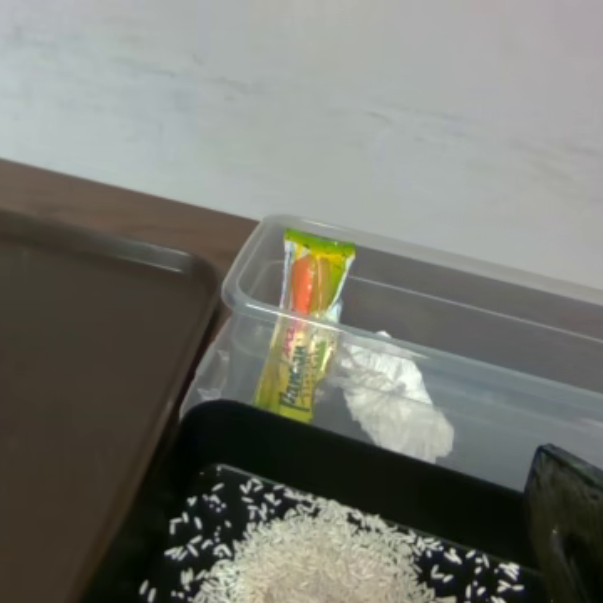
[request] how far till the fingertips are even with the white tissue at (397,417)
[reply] 7.8 in.
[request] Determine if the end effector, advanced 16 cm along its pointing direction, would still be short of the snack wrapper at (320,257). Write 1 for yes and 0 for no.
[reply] 1
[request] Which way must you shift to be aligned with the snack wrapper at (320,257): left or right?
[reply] Right.
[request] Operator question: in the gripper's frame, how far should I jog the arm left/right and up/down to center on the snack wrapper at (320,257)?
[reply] Right: 1.8 in, down: 1.9 in.
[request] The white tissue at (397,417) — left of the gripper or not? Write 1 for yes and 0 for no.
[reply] 0
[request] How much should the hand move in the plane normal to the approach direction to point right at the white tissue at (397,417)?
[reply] Right: 3.5 in, down: 5.1 in.
